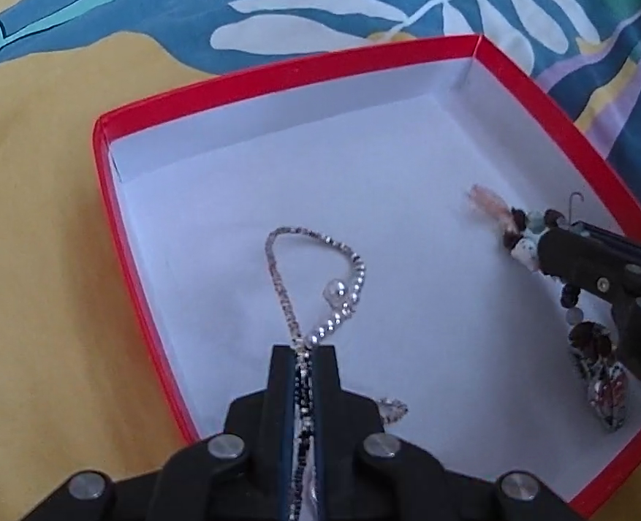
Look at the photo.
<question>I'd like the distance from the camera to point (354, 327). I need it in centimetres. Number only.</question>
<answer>16.8</answer>
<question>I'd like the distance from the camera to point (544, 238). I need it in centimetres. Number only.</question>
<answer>16.4</answer>
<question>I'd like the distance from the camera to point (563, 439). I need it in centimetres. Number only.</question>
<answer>15.2</answer>
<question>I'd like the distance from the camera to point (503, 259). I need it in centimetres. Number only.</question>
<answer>19.0</answer>
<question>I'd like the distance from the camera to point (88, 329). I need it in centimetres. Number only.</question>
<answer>15.2</answer>
